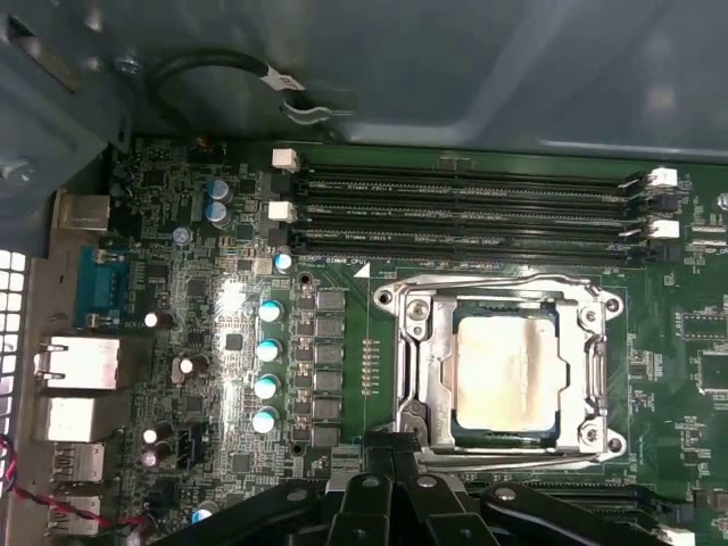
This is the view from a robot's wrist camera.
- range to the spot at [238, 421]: 17.6 cm
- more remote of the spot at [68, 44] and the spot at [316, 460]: the spot at [316, 460]
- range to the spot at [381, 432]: 16.2 cm
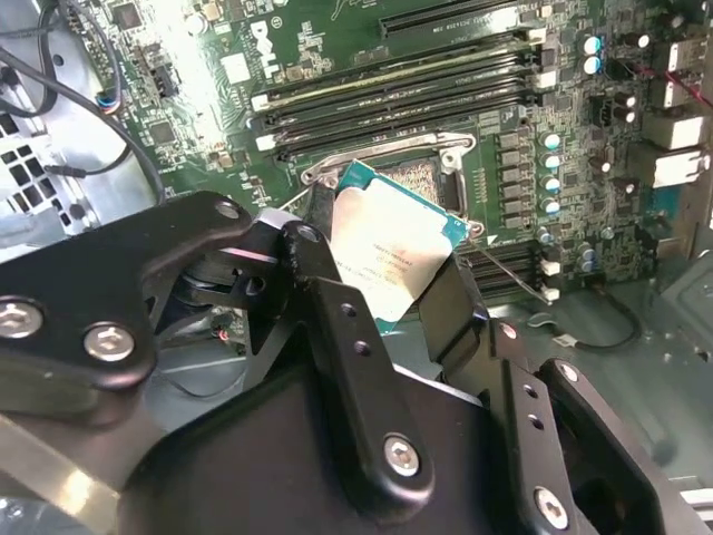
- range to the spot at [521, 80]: 23.1 cm
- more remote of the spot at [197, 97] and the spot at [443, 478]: the spot at [197, 97]
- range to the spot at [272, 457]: 6.1 cm
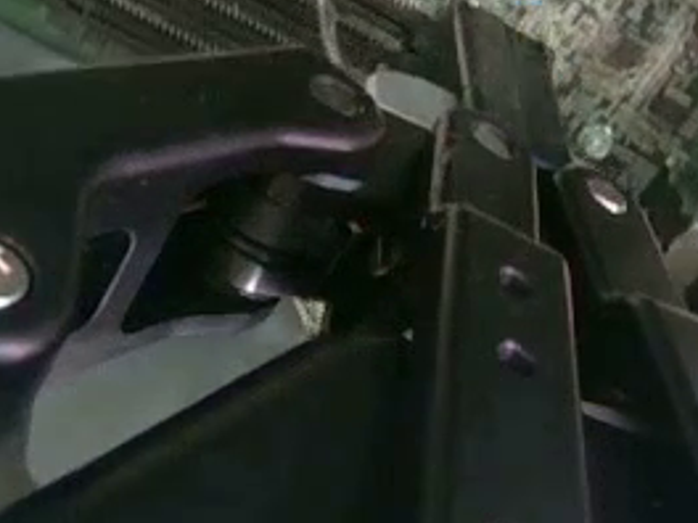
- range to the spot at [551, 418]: 7.9 cm
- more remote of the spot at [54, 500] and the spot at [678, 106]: the spot at [678, 106]
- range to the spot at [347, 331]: 9.1 cm
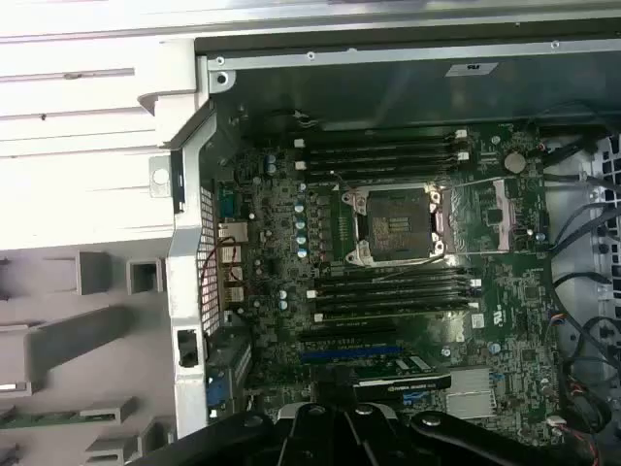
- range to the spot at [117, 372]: 36.1 cm
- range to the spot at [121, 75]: 37.8 cm
